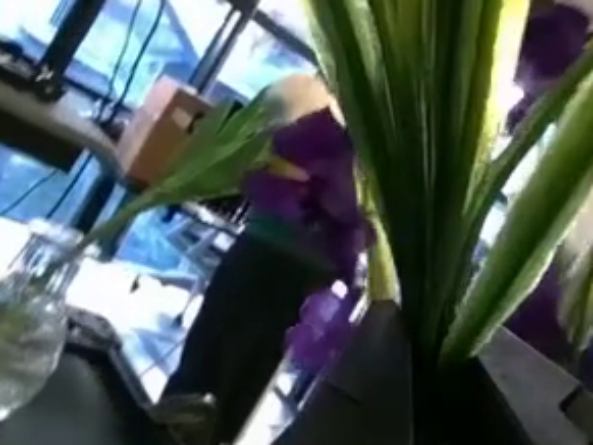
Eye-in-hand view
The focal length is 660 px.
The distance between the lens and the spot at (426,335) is 0.089 m.
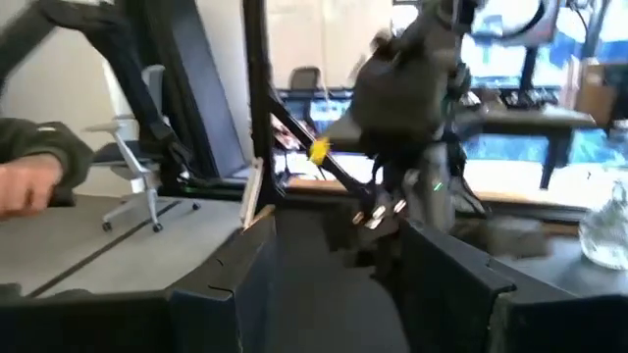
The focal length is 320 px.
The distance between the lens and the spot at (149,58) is 2.845 m.
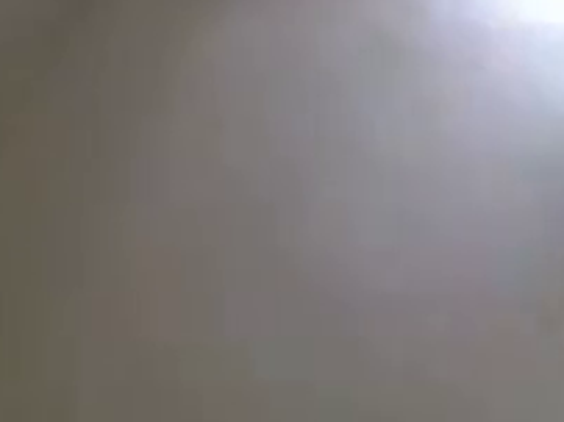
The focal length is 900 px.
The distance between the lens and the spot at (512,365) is 0.263 m.
